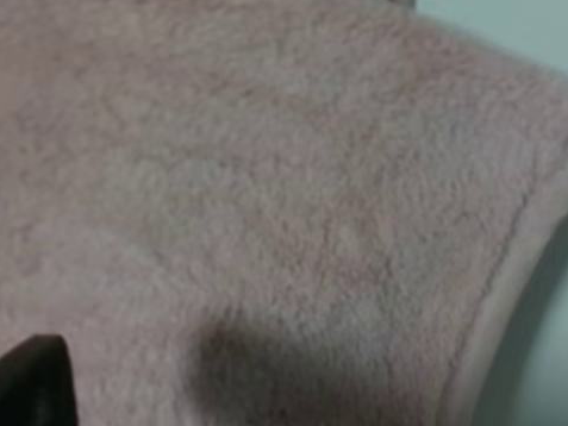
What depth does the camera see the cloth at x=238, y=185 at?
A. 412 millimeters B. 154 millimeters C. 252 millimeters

B

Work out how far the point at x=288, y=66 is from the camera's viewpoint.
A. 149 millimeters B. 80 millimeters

A

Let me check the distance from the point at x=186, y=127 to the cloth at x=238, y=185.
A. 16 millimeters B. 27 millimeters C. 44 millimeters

A

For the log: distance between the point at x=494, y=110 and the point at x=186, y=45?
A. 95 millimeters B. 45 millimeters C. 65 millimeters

C

